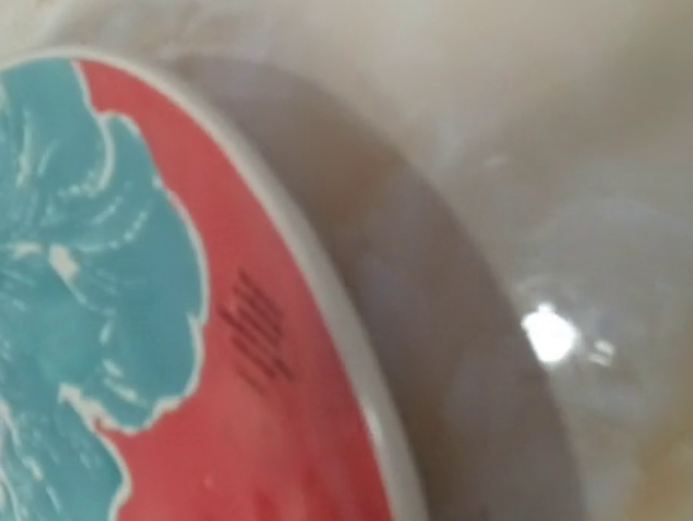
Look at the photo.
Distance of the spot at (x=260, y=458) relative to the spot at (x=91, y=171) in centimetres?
6.9 cm
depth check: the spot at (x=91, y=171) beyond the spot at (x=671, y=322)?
Yep
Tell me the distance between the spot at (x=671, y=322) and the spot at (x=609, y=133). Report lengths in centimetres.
2.8 cm
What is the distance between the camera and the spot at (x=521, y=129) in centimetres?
11.5 cm
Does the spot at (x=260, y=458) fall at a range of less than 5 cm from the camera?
Nope
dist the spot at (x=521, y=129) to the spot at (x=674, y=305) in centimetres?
3.5 cm
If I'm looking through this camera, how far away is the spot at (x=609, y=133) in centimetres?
10.7 cm
